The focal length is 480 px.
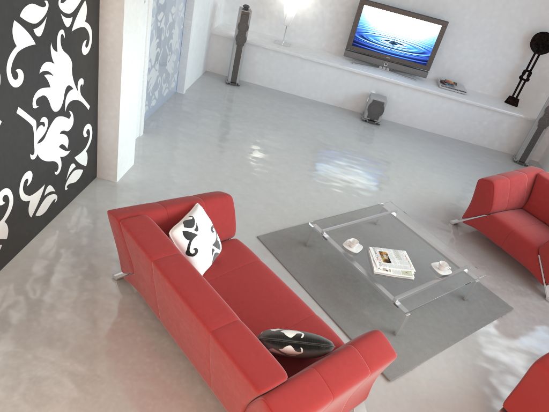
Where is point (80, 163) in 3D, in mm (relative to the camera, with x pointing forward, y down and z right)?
(4145, -372, -1690)

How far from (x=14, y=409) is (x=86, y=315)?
74cm

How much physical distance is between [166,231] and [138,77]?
187 cm

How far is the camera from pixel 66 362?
2.89 m

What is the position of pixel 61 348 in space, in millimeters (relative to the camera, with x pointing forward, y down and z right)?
(2959, 889, -1323)

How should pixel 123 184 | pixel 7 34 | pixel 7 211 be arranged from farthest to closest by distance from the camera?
1. pixel 123 184
2. pixel 7 211
3. pixel 7 34

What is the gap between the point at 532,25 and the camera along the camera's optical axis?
7.12 m

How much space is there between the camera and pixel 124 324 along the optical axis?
10.6 ft

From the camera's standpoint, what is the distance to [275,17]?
7.65m

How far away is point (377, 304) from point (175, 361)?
173 centimetres

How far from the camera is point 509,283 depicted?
460 cm

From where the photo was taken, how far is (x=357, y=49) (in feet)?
24.5

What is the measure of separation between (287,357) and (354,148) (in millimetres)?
4116

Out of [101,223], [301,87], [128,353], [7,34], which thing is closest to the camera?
[7,34]

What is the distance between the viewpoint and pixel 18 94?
3011 mm

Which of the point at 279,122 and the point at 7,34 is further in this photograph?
the point at 279,122

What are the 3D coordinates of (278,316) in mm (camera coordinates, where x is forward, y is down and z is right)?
(3045, 709, 26)

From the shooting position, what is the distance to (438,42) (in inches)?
284

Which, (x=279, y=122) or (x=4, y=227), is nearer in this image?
(x=4, y=227)

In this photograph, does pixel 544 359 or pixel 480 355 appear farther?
pixel 480 355

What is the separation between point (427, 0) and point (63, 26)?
18.7ft

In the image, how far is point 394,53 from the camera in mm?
7415

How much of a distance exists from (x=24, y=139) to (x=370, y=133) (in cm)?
494
